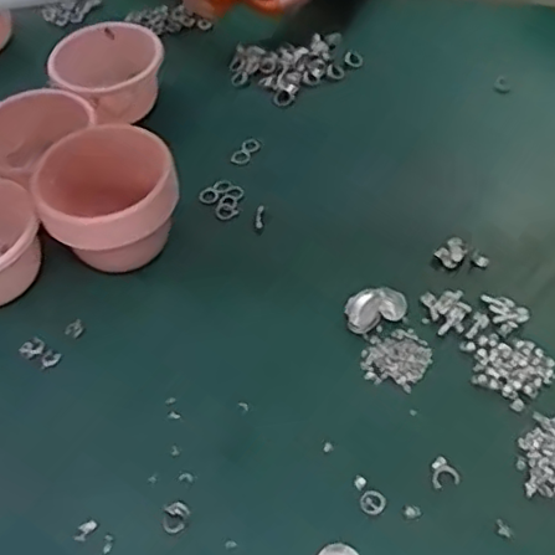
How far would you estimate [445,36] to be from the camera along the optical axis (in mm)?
1038

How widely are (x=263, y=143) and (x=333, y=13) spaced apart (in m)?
0.273

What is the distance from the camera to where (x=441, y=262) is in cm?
81.9

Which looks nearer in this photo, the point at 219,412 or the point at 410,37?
the point at 219,412

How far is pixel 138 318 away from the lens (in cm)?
79.8

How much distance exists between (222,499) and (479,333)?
314 millimetres

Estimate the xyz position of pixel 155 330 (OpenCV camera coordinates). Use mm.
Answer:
(-132, 58, 784)

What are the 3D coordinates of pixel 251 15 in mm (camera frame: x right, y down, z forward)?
(-39, -389, 1067)

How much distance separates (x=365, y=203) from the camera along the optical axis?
0.891m

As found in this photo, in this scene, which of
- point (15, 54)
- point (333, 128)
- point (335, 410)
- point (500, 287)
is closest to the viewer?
point (335, 410)

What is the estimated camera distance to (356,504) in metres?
0.653

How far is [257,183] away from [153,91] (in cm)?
20.5

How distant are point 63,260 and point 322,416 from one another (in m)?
0.354

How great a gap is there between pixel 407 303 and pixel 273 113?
36.3 centimetres

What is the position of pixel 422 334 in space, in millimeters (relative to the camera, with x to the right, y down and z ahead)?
(154, 60, 763)

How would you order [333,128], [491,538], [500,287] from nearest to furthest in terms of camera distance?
[491,538] < [500,287] < [333,128]

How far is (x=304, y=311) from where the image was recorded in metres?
0.795

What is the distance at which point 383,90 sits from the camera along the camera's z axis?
3.356ft

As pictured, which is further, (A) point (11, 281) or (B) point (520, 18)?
(B) point (520, 18)

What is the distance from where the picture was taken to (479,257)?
2.676 feet

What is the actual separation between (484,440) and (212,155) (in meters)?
0.500

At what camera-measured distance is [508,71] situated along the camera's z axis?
1.015m

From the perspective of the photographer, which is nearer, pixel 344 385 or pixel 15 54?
pixel 344 385
